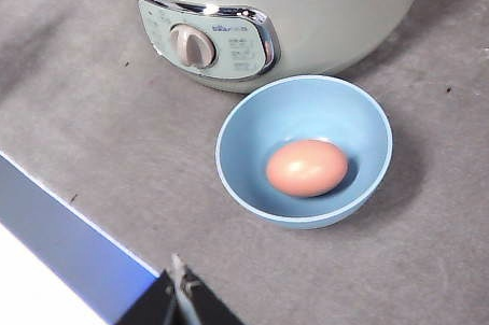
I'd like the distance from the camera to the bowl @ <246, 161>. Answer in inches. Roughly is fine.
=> I'd say 15 in.
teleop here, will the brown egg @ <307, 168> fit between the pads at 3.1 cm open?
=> Nope
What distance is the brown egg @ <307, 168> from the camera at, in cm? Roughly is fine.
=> It's about 35 cm away.
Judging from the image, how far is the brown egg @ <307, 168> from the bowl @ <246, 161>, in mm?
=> That's roughly 51 mm.
